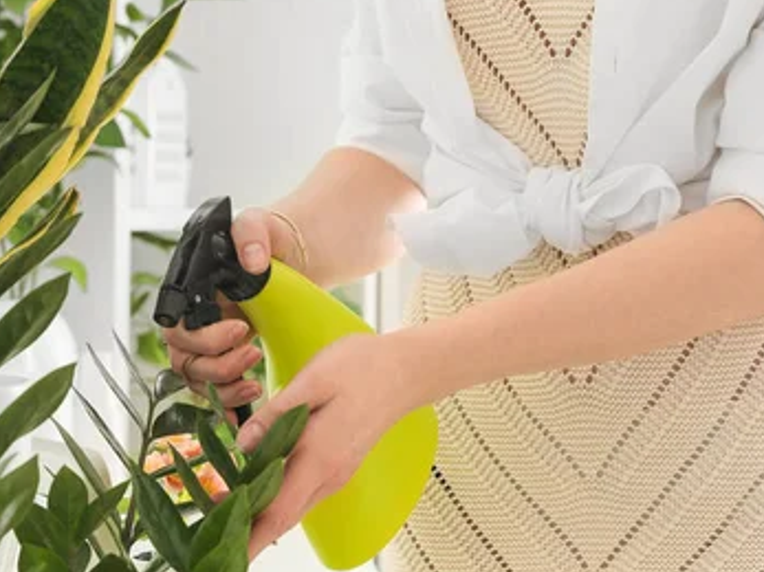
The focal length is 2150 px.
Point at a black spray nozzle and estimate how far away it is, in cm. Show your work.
Pixel: (205, 271)
Edge pixels: (186, 326), (230, 199)
Span in pixels = sqrt((230 - 186)^2 + (326 - 199)^2) = 134 px
Physical span ≈ 8.5 cm
Distance from the camera = focal length * physical span / span in pixels = 2150 * 8.5 / 134 = 136.4 cm
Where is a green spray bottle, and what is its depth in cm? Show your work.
Pixel: (287, 353)
Edge pixels: (194, 212), (397, 529)
Span in pixels = sqrt((397 - 194)^2 + (529 - 212)^2) = 376 px
Physical span ≈ 24.3 cm
Distance from the camera = focal length * physical span / span in pixels = 2150 * 24.3 / 376 = 138.9 cm
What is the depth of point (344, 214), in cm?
164.2
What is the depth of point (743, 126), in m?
1.390
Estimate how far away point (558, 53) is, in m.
1.486
